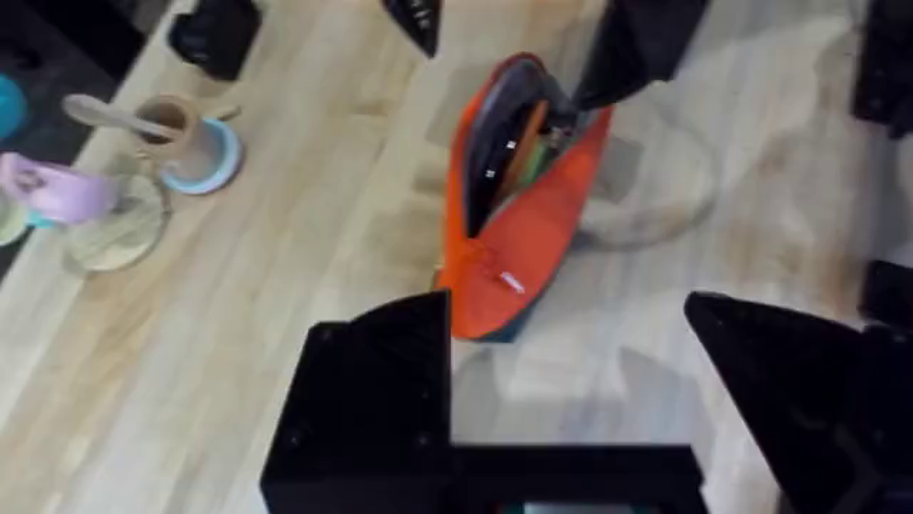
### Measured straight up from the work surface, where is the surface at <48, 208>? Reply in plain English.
Measured up from the work surface, the surface at <48, 208> is at 4.3 in.

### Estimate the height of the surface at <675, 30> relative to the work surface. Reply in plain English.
Relative to the work surface, the height of the surface at <675, 30> is 8.5 in.

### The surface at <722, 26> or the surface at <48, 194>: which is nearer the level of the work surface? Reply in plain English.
The one that's lower is the surface at <722, 26>.

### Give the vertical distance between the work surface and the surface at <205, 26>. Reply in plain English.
Measured up from the work surface, the surface at <205, 26> is at 2.2 in.

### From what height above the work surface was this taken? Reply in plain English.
The camera is 16.5 in above the work surface.

